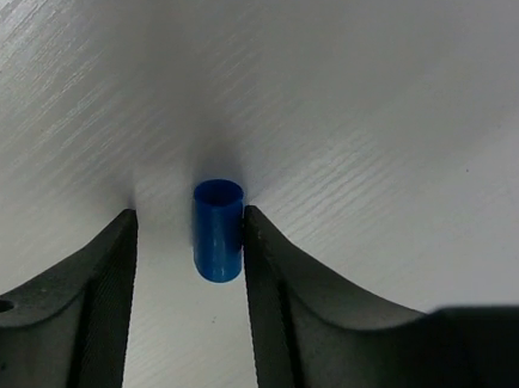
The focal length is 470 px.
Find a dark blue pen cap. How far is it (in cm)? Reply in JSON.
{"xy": [218, 198], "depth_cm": 14.2}
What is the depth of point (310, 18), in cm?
12.2
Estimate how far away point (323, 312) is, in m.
0.07
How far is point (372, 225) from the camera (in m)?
0.16
